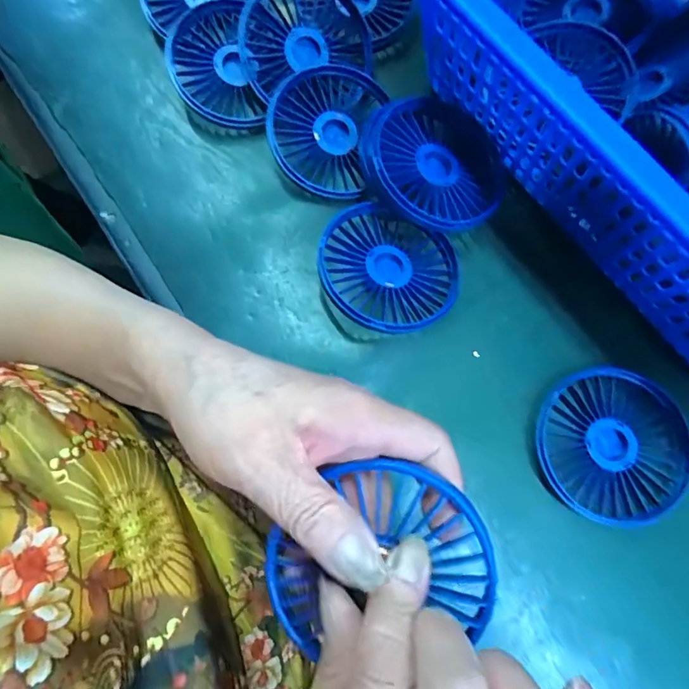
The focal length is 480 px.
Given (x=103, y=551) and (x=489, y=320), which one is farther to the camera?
(x=489, y=320)

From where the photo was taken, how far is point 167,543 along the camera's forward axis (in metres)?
0.221

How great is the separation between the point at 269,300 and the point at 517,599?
0.752 feet

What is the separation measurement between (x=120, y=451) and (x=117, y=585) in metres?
0.055

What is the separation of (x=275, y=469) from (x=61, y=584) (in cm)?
9.3

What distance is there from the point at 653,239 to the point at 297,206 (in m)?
0.207

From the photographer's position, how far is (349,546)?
0.164 m

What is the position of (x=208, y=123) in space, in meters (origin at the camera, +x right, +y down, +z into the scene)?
(-0.095, -0.155, 0.338)

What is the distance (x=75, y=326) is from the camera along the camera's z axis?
0.769ft

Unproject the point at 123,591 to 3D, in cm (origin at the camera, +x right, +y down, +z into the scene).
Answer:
(-9.1, 10.1, 19.8)

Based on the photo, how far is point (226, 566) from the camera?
0.949ft

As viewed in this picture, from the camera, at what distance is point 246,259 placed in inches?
12.30

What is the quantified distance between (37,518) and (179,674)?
89 millimetres

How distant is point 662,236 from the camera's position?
23.9 cm

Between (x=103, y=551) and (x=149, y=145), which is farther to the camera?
(x=149, y=145)

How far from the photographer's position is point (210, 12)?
33.5 centimetres

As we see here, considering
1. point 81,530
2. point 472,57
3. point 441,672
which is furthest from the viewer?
point 472,57

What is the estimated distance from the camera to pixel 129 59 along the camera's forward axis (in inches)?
13.72

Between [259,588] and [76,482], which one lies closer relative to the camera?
[76,482]

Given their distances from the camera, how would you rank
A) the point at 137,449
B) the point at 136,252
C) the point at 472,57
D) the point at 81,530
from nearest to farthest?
the point at 81,530, the point at 137,449, the point at 472,57, the point at 136,252

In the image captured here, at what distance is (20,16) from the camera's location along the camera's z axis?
35.7 centimetres

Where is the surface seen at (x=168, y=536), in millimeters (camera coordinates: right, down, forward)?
(-81, 88, 222)

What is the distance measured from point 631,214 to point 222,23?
29.7 cm
